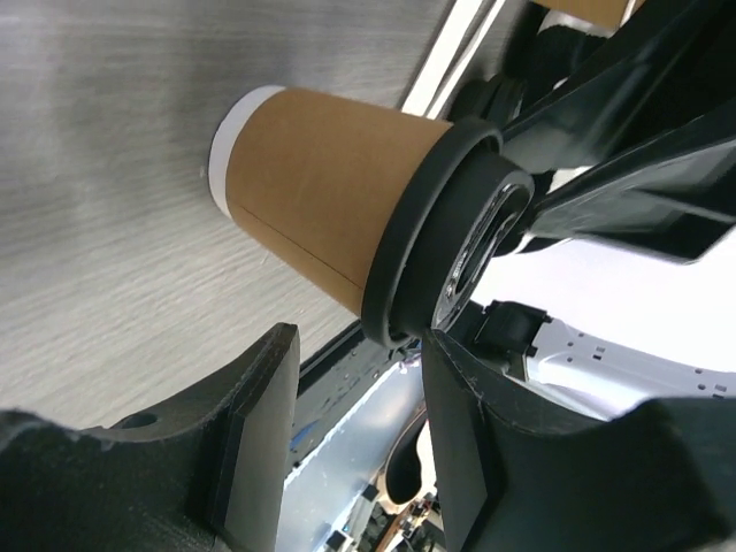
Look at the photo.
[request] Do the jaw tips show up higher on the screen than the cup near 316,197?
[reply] no
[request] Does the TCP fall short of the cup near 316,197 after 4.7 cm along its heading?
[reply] no
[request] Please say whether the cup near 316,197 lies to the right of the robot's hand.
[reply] no
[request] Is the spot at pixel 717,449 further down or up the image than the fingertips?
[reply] down
